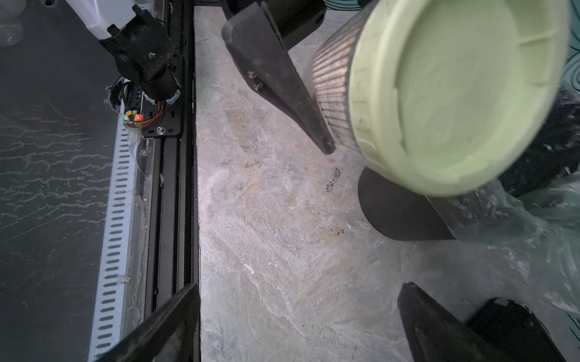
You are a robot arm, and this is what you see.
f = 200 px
- For pixel <376, 56> and pixel <259, 176>, whose distance to the camera is larger? Answer in JSON.
- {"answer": "pixel <259, 176>"}
- For this image, is the camera closer to pixel <361, 15> or not, when compared with pixel <228, 228>? Answer in JSON.
- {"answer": true}
- What's the z-distance of pixel <223, 93> from the camera? I need it in centimetres. Answer in JSON.
- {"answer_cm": 46.5}
- Tell me how far into the scene pixel <506, 319> sits, measured from the camera. I need it in centimetres. Answer in JSON.
- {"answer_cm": 36.6}
- Does pixel <201, 195> sit beyond the 90 cm mark from the camera? Answer in JSON.
- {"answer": false}
- Work out how far pixel <376, 56> is from pixel <223, 93>. I need it in centimetres. Answer in JSON.
- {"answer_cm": 46.6}
